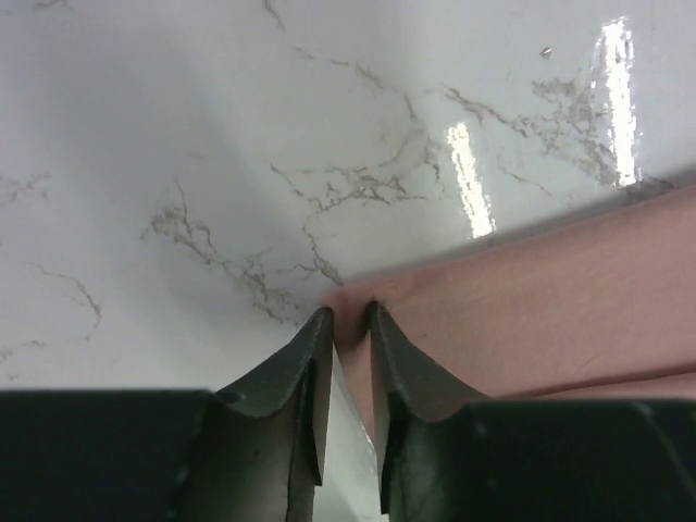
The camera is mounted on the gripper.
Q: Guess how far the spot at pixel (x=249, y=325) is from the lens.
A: 149 millimeters
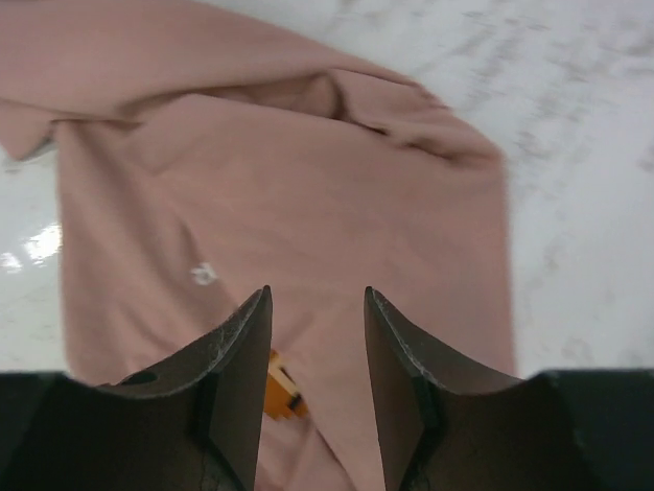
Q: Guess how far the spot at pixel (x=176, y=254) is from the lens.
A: 275 millimeters
